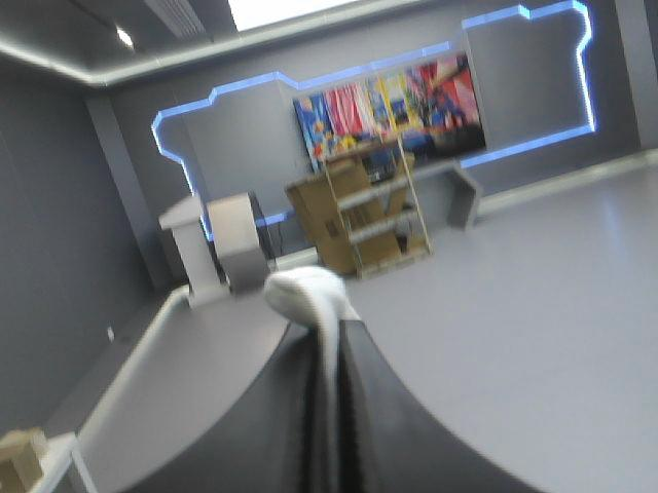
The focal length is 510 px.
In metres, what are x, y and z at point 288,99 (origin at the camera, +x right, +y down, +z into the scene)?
(-0.336, -1.128, 4.684)

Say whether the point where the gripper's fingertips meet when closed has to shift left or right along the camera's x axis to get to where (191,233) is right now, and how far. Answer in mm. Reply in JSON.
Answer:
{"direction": "left", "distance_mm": 1191}

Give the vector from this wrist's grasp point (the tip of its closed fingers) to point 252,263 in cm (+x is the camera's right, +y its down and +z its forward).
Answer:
(-61.5, 32.6, 417.4)

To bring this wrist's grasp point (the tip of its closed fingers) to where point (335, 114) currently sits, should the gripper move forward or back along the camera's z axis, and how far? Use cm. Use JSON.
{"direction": "forward", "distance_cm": 446.1}

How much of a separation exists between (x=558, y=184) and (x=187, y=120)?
11.613ft

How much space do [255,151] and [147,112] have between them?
1.08 metres

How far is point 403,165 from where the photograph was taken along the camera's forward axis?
3908 mm

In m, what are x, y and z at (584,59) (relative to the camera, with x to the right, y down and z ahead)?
(2.370, -1.487, 4.695)

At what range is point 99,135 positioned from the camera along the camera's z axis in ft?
16.07

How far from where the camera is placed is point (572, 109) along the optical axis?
476.2 cm

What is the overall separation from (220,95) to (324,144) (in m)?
1.07

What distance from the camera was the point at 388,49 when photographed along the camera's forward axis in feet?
14.97

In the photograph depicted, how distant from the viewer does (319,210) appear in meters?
3.84

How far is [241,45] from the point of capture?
14.991ft

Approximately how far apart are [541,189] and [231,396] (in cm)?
351.1

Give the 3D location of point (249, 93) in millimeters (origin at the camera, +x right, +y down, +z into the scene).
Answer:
(-699, -1180, 4710)

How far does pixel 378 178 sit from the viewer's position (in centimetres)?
393.3

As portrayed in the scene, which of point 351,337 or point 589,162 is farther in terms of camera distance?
point 589,162

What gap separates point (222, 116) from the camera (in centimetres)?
476.2

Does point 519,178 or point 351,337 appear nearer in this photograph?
point 351,337

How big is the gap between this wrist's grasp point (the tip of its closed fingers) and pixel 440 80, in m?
4.73

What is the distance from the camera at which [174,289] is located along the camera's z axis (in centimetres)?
523.0

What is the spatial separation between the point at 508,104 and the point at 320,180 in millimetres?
2072

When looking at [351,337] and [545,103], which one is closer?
[351,337]

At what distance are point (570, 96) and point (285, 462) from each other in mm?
5332
